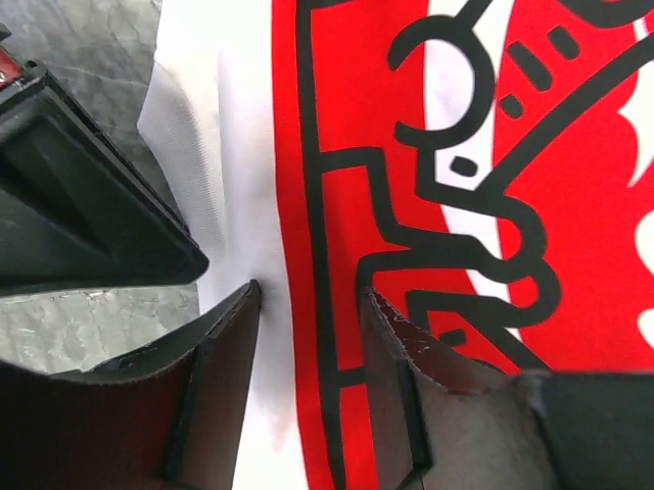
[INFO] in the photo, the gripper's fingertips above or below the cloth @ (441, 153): below
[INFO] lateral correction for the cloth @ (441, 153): right
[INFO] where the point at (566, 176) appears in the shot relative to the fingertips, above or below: above
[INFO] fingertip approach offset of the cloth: 0.034 metres
